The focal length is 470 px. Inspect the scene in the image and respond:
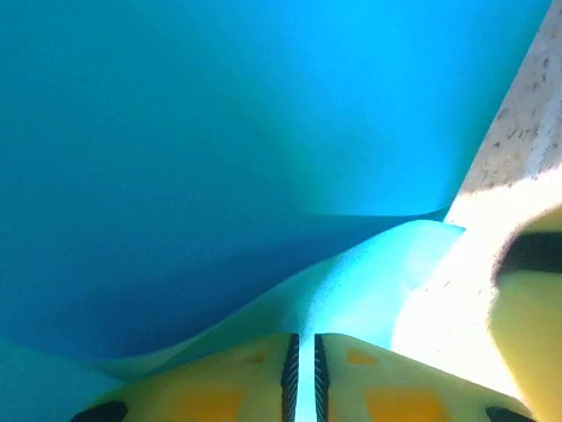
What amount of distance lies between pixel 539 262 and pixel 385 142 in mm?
43

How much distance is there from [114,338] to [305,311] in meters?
0.036

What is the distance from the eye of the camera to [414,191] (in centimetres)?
8.8

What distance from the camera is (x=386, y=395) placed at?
2.69 inches

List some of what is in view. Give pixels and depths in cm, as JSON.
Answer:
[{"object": "paper", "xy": [215, 75], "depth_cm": 5.0}]

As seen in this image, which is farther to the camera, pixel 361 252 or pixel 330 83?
pixel 361 252

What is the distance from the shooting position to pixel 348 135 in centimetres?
6.9

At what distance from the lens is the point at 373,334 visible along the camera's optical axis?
11.0cm

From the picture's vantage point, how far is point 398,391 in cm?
6.9

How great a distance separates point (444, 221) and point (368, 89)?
5.0cm

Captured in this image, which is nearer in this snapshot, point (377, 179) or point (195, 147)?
point (195, 147)

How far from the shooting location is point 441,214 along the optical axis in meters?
0.100

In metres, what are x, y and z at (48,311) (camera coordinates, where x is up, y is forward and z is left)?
(-0.012, 0.055, 0.027)

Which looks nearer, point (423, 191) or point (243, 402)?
point (243, 402)

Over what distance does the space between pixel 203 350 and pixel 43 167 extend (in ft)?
0.137

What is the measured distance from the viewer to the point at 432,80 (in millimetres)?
73

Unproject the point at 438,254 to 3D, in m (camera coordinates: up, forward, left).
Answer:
(-0.010, 0.111, -0.038)

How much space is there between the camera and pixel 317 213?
7.4cm
